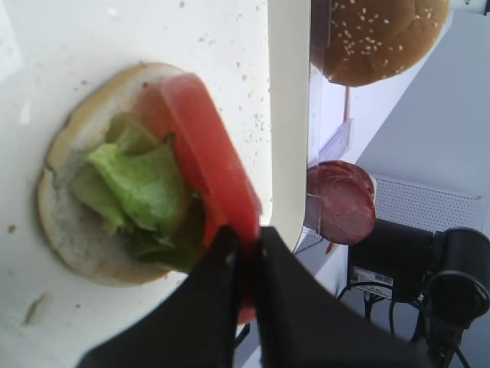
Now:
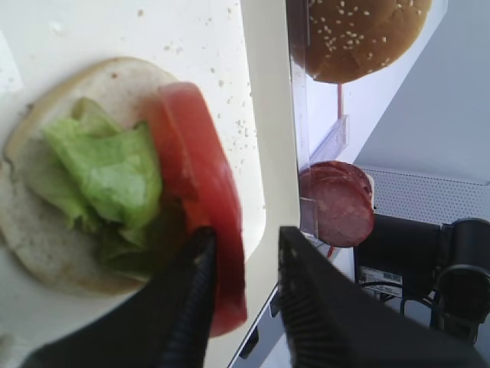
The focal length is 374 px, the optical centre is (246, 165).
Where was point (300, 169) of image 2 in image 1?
[309, 165]
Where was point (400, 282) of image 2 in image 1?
[391, 284]
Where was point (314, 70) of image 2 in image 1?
[330, 72]
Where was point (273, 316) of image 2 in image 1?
hidden
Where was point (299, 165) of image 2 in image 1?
[309, 162]
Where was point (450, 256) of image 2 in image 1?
[441, 262]
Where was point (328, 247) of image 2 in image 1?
[327, 243]
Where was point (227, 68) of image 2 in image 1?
[250, 63]
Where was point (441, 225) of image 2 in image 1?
[434, 232]
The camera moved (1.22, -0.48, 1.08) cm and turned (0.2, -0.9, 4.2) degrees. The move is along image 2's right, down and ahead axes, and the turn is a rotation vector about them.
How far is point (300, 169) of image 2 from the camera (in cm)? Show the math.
Match in image 1: (309, 165)
Lens distortion: small
Without the rotation = (309, 165) rotated by (-0.2, 0.9, -4.2) degrees = (315, 161)
Shift in x = 315 - 300 = 15 px
Pixels from centre = 315 - 246 = 69 px
Depth = (focal length * move right - pixels from centre * move ahead) / shift = (374 * 1.22 - 69 * 1.08) / 15 = (456.28 - 74.52) / 15 = 381.76 / 15 = 25.5 cm
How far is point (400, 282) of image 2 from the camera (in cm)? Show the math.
Match in image 1: (391, 284)
Lens distortion: small
Without the rotation = (391, 284) rotated by (-0.2, 0.9, -4.2) degrees = (406, 275)
Shift in y = 275 - 282 = -7 px, too small to triangulate
Depth ≈ 44.6 cm
